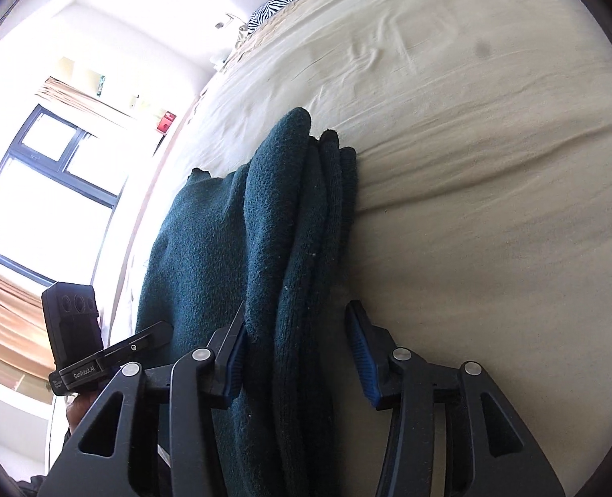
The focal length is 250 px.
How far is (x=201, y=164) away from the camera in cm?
43.1

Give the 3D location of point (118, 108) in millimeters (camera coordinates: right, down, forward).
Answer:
(-2106, -1581, 1879)

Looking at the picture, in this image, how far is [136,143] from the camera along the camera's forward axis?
2.14m

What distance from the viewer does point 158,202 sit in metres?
0.61

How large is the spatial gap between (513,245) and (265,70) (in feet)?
1.80

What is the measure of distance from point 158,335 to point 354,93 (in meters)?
0.29

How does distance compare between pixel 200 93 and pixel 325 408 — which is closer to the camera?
pixel 325 408

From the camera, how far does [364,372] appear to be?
0.270 ft

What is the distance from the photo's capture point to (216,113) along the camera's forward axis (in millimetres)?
541

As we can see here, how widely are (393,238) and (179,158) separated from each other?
689 millimetres

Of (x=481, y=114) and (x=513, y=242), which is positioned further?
(x=481, y=114)

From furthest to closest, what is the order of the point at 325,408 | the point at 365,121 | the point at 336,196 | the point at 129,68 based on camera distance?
the point at 129,68, the point at 365,121, the point at 336,196, the point at 325,408

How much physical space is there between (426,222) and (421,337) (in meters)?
0.06

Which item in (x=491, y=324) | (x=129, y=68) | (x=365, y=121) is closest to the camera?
(x=491, y=324)

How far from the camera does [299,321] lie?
0.333 feet

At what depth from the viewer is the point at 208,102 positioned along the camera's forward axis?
727 mm

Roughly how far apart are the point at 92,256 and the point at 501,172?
3034mm

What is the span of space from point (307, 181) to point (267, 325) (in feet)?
0.25

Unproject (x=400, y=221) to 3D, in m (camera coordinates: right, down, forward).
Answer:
(0.054, -0.015, 0.135)

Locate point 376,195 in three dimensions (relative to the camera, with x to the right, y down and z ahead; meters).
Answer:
(0.045, -0.033, 0.151)

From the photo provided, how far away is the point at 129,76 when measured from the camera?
1.46 metres

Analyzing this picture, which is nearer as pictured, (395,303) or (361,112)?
(395,303)

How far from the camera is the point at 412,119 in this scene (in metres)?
0.15
